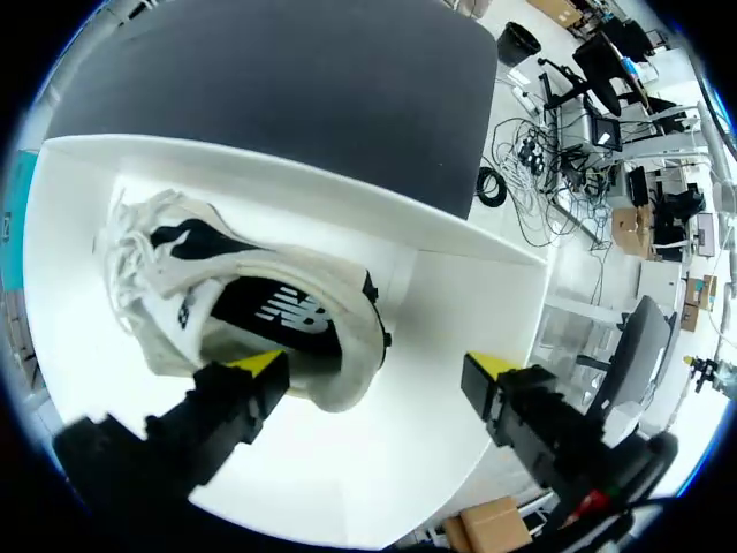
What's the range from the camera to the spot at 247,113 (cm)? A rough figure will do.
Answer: 17 centimetres.
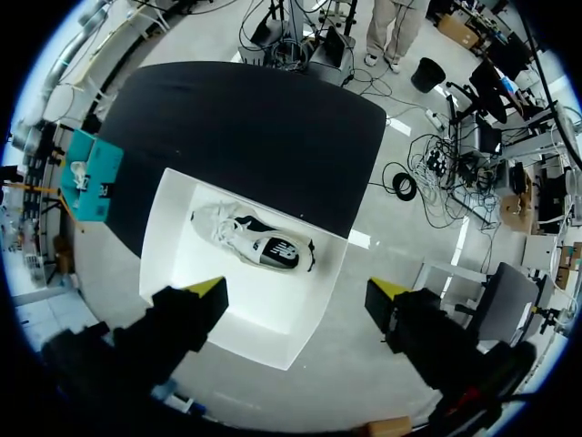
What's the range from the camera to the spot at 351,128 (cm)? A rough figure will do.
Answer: 45 centimetres.
